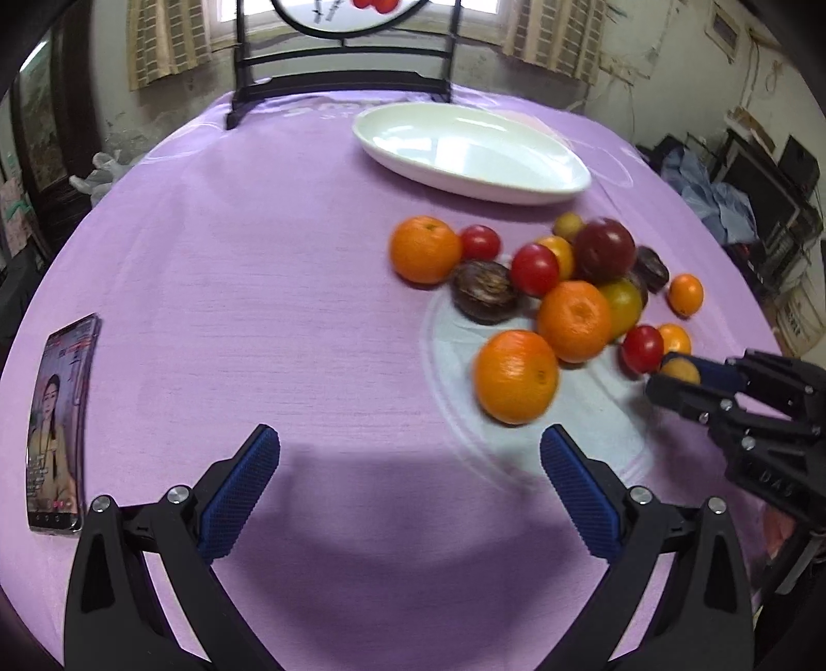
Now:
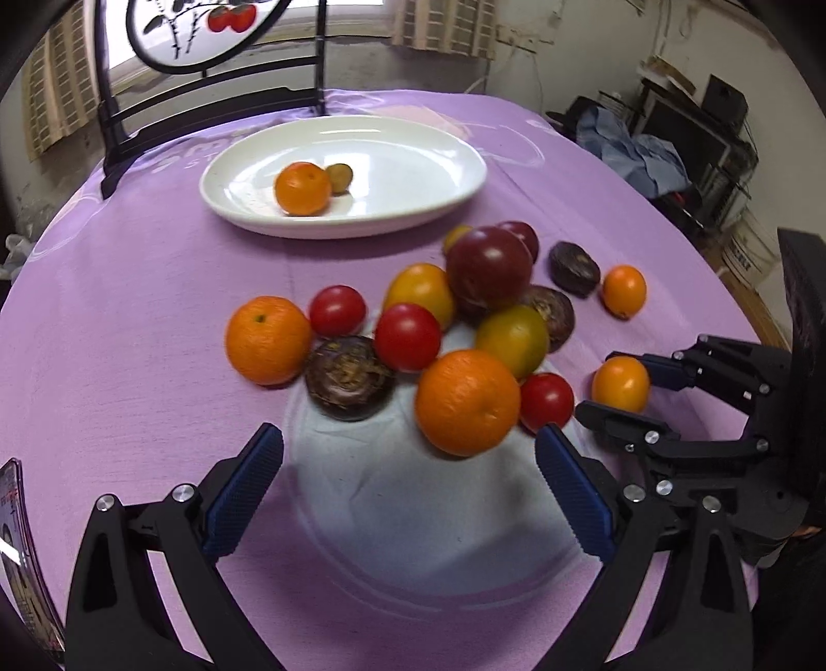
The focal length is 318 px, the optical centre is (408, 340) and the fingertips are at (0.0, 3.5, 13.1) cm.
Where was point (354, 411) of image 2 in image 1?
[492, 311]
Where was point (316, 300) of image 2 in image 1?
[465, 231]
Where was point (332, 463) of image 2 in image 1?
[465, 349]
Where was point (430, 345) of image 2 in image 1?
[553, 283]
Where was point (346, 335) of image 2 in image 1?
[487, 261]
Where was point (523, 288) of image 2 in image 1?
[625, 270]
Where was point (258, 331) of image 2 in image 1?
[428, 235]
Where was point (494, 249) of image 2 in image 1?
[614, 233]
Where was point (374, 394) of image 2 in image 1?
[509, 301]
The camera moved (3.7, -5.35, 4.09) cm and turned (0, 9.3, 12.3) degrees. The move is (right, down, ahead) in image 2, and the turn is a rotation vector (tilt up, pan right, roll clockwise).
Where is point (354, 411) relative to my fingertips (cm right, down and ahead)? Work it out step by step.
Match in image 1: (492, 311)
Lens distortion: small
Corrected for the turn = (492, 311) rotated by (0, -9.3, -12.3) degrees = (431, 300)
Disparity in y = 300 - 411 = -111 px
Pixels from centre = 300 - 340 = -40 px
Depth = (focal length * move down - pixels from centre * move ahead) / disparity = (318 * (-5.35) - (-40) * 4.09) / (-111) = (-1701.3 - (-163.6)) / (-111) = -1537.7 / (-111) = 13.9 cm
Right of the camera = (x - centre x) * depth / focal length = (354 - 408) * 13.9 / 318 = -2.4 cm
Down from the camera = (y - centre y) * depth / focal length = (411 - 340) * 13.9 / 318 = 3.1 cm
From the fingertips = (right, down, depth) - fingertips = (-2.4, 3.1, 13.9) - (0.0, 3.5, 13.1) = (-2.4, -0.4, 0.8) cm
Is that point where the fingertips would close? maybe
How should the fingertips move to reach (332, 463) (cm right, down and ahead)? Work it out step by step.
Match in image 1: (465, 349)
Lens distortion: small
Corrected for the turn = (465, 349) rotated by (0, -9.3, -12.3) degrees = (414, 342)
Disparity in y = 342 - 463 = -121 px
Pixels from centre = 342 - 340 = 2 px
Depth = (focal length * move down - pixels from centre * move ahead) / disparity = (318 * (-5.35) - 2 * 4.09) / (-121) = (-1701.3 - 8.18) / (-121) = -1709.48 / (-121) = 14.1 cm
Right of the camera: about -3.6 cm
Down from the camera: about 5.9 cm
From the fingertips = (right, down, depth) - fingertips = (-3.6, 5.9, 14.1) - (0.0, 3.5, 13.1) = (-3.6, 2.4, 1.0) cm
Is that point where the fingertips would close? no
